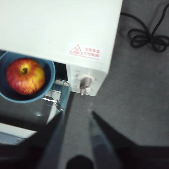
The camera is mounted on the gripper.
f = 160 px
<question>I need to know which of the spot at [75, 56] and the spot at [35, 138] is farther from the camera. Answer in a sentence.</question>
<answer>The spot at [75, 56] is further away.</answer>
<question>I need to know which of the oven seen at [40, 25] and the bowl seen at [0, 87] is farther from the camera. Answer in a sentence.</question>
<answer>The bowl is further away.</answer>
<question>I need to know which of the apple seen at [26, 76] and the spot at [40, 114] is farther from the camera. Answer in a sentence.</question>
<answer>The spot at [40, 114] is further away.</answer>
